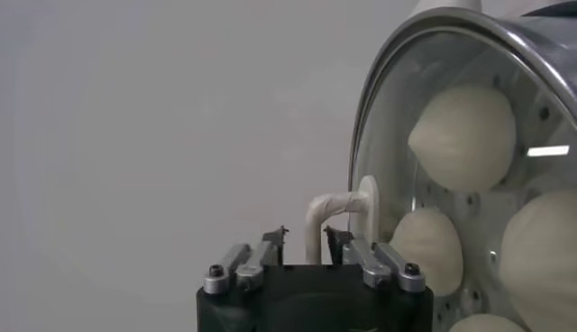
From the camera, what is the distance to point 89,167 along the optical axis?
52.0 cm

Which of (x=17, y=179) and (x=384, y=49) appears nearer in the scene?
(x=384, y=49)

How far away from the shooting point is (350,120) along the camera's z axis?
536 millimetres

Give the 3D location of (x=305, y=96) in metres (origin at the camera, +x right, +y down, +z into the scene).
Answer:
(0.027, -0.127, 0.533)

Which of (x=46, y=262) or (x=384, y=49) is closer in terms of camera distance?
(x=384, y=49)

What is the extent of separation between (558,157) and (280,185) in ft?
1.341

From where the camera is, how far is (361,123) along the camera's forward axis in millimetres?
271

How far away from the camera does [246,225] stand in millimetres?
536

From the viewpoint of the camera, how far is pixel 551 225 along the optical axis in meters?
0.126

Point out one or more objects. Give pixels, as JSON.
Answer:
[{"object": "handle", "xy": [335, 205]}, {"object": "glass", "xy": [462, 135]}]

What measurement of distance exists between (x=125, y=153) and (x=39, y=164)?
0.152 metres

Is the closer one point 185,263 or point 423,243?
point 423,243

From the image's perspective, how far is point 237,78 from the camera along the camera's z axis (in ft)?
1.734

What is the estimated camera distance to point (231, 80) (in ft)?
1.733

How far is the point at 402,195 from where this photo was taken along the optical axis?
0.995 feet

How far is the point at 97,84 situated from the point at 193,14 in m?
0.209

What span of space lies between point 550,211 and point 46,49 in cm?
70.3

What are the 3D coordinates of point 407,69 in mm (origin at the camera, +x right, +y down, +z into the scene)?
(87, -72, 218)
